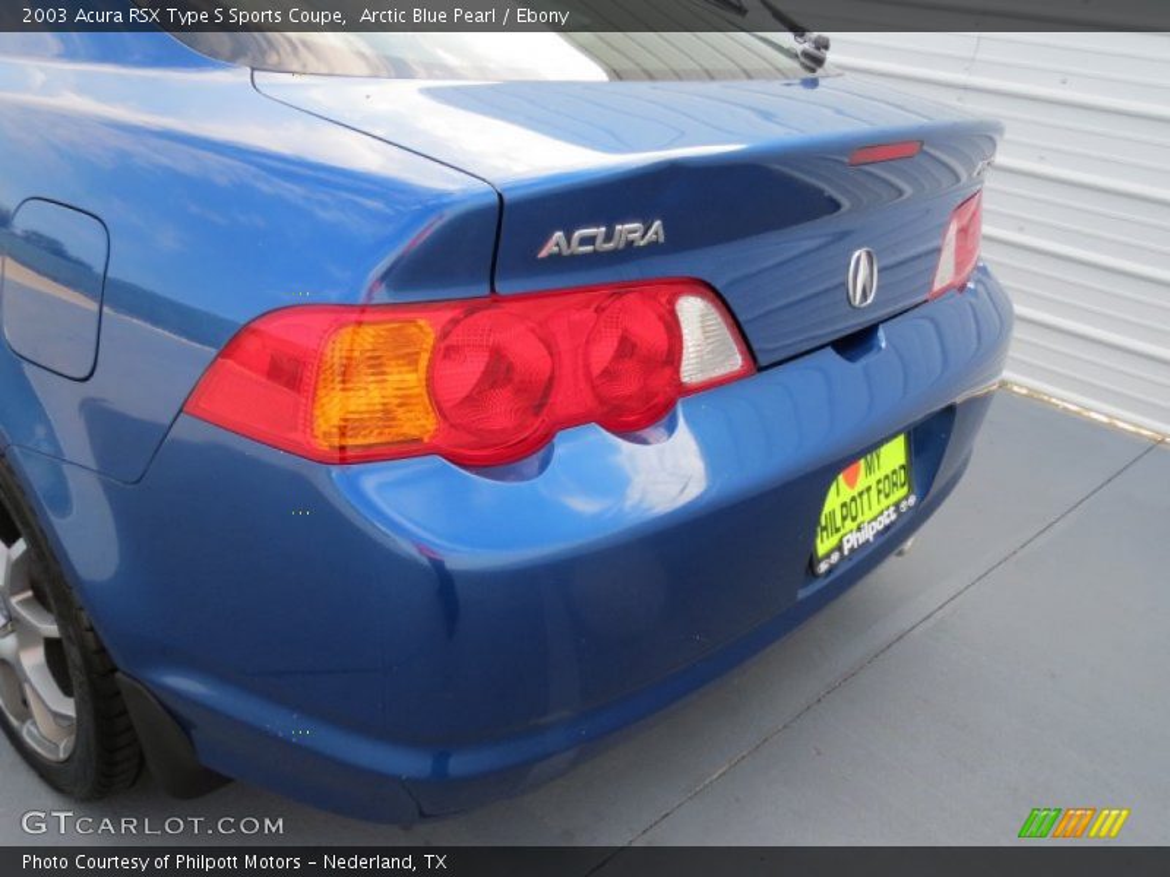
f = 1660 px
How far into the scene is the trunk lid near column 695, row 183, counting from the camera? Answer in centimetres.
Roughly 203.0 cm from the viewpoint.
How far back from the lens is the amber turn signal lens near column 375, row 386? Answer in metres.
About 1.894 m from the camera.
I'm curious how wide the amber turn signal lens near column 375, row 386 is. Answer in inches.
I'd estimate 6.0 in.
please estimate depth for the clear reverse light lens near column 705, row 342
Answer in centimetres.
Looks like 211.3 cm.
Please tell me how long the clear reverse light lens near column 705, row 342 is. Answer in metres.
Somewhere around 0.111 m.
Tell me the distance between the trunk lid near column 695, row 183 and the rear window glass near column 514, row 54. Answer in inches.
Somewhere around 17.8 in.
